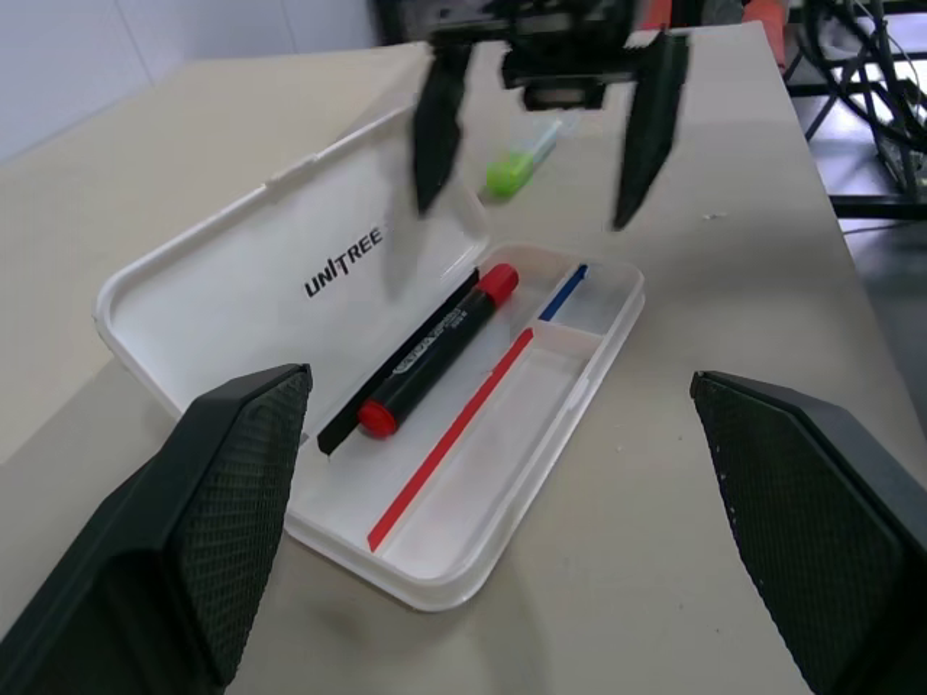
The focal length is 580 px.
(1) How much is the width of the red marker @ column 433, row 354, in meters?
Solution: 0.018 m
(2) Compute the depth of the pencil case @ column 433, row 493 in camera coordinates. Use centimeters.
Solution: 21.8 cm
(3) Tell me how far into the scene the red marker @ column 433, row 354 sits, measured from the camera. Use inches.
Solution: 10.2 in
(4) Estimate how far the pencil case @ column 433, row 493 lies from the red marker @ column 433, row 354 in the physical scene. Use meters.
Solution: 0.067 m
